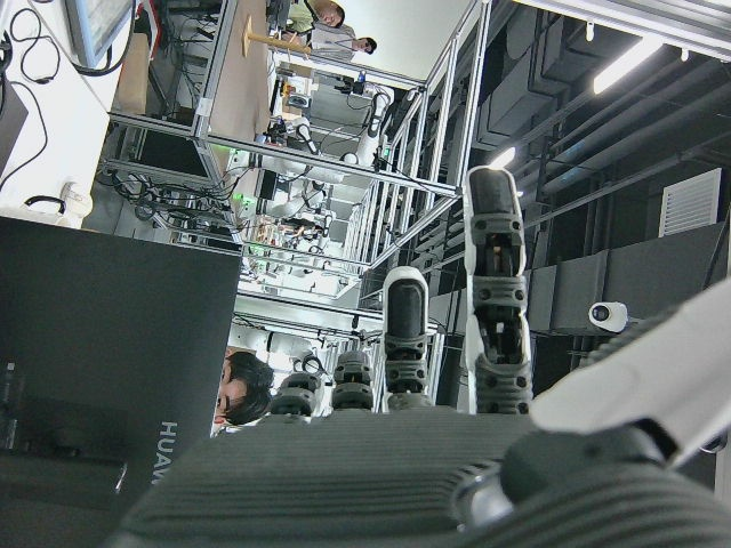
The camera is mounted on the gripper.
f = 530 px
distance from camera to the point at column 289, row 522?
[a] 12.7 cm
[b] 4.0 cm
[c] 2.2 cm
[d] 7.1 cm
d
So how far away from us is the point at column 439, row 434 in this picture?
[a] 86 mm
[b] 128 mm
a
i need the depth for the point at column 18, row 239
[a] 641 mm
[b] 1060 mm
a
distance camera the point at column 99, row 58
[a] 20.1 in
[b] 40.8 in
b
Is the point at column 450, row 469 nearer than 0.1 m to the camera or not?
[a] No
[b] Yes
b
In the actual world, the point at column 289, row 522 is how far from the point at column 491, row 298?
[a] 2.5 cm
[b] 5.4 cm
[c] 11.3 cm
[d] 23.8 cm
c
